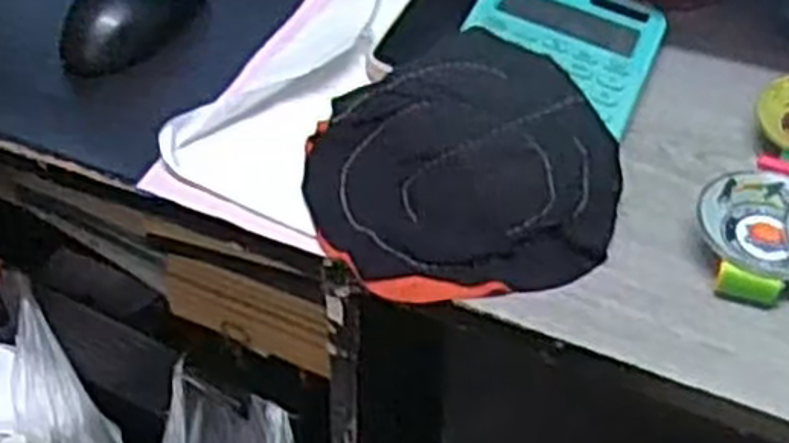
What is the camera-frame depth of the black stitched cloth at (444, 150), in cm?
53.5
